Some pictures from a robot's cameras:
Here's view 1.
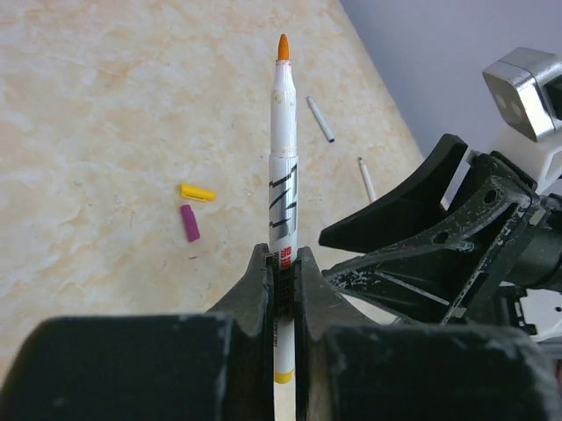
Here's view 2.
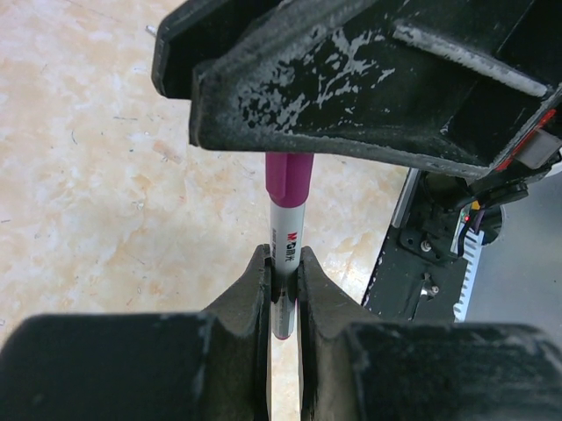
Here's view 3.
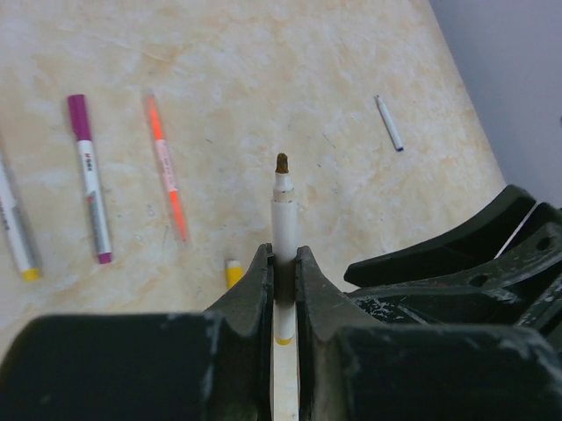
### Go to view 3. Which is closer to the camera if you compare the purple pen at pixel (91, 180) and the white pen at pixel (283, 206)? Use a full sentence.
Of the two, the purple pen at pixel (91, 180) and the white pen at pixel (283, 206), the one nearest the camera is the white pen.

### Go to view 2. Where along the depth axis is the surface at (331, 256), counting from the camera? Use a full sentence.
The surface at (331, 256) sits 397 mm from the camera.

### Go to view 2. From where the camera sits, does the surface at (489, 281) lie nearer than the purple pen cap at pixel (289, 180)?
No

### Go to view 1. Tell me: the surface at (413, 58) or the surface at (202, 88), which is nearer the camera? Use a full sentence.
The surface at (413, 58) and the surface at (202, 88) differ in depth, and the closer of them is the surface at (202, 88).

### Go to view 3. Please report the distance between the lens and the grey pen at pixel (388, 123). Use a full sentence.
The camera is separated from the grey pen at pixel (388, 123) by 478 mm.

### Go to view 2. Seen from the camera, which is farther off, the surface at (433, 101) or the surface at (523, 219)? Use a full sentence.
Of the surface at (433, 101) and the surface at (523, 219), the more remote from the camera is the surface at (523, 219).

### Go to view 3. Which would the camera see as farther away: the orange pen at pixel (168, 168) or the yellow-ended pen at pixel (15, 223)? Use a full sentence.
Of the orange pen at pixel (168, 168) and the yellow-ended pen at pixel (15, 223), the one sitting further away is the orange pen.

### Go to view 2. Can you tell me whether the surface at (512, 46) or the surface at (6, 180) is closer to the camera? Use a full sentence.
From the camera's viewpoint, the closer of the surface at (512, 46) and the surface at (6, 180) is the surface at (512, 46).

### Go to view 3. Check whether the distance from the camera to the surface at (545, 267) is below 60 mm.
No

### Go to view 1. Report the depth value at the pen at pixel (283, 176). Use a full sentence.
Along the camera's viewing axis, the pen at pixel (283, 176) is 110 mm out.

